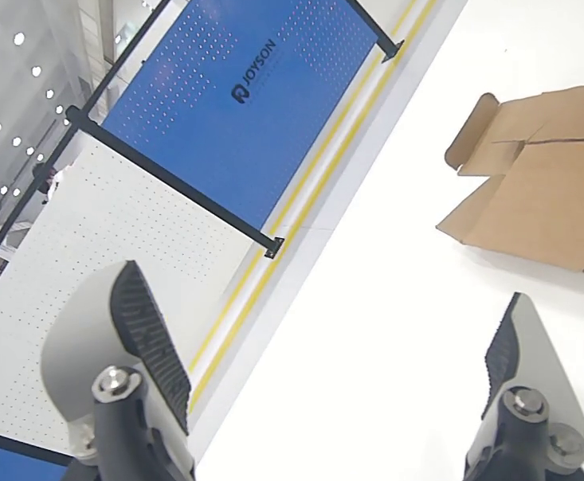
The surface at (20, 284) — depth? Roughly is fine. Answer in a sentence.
The surface at (20, 284) sits 168 cm from the camera.
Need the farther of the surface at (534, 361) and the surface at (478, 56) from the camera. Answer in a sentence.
Seen from the camera, of the surface at (534, 361) and the surface at (478, 56) the further one is the surface at (478, 56).
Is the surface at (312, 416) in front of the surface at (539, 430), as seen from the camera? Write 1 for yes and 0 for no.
0
